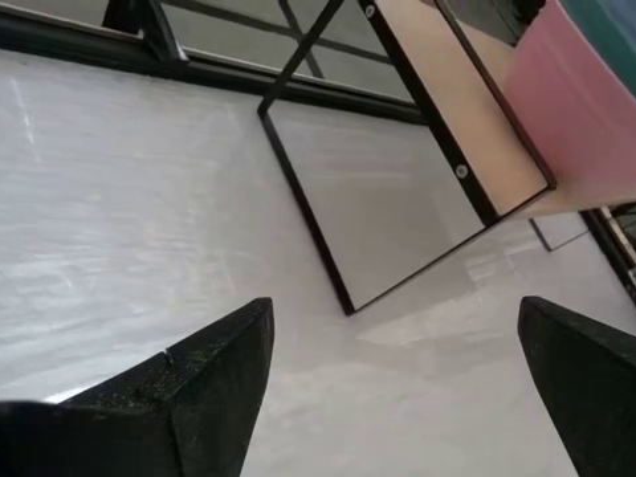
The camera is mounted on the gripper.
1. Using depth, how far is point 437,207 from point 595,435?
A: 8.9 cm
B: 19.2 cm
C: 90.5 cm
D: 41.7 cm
D: 41.7 cm
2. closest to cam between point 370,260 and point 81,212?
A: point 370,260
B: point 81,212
B: point 81,212
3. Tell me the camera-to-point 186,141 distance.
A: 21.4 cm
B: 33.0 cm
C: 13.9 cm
B: 33.0 cm
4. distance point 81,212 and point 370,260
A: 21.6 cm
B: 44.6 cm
A: 21.6 cm
